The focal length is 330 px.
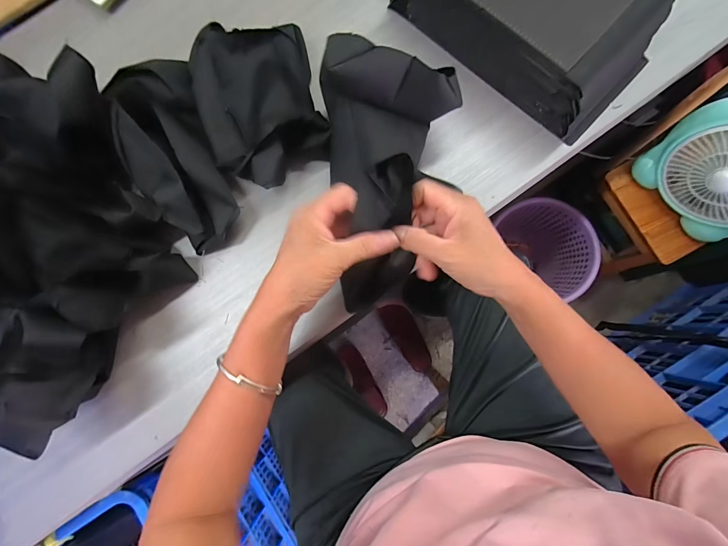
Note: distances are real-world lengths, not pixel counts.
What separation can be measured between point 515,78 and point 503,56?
29mm

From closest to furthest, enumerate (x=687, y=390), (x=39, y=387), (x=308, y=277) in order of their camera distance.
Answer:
(x=308, y=277), (x=39, y=387), (x=687, y=390)

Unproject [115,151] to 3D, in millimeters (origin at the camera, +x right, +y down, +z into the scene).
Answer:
(-276, -135, 372)

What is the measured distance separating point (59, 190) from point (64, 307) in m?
0.127

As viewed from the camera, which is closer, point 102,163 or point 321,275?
point 321,275

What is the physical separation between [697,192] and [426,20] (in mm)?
593

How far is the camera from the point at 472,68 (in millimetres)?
425

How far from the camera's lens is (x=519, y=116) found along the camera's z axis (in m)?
0.427

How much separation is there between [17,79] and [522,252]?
121.5 cm

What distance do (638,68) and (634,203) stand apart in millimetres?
369

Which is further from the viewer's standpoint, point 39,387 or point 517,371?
point 517,371

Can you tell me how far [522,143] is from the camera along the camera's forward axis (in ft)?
1.388

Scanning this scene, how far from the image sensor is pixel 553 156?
41.1 centimetres

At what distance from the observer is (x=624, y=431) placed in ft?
0.982

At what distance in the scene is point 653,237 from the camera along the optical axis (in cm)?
69.2

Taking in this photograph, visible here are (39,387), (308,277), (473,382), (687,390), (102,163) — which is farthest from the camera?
(687,390)

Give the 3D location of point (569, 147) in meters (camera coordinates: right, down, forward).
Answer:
(0.251, -0.154, 0.410)

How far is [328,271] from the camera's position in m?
0.284

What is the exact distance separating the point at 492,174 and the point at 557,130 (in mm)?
89

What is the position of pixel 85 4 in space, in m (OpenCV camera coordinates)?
(-0.378, -0.364, 0.454)

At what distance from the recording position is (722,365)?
1.979 ft

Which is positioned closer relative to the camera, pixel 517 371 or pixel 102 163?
pixel 102 163

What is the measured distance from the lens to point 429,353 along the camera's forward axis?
105.6cm
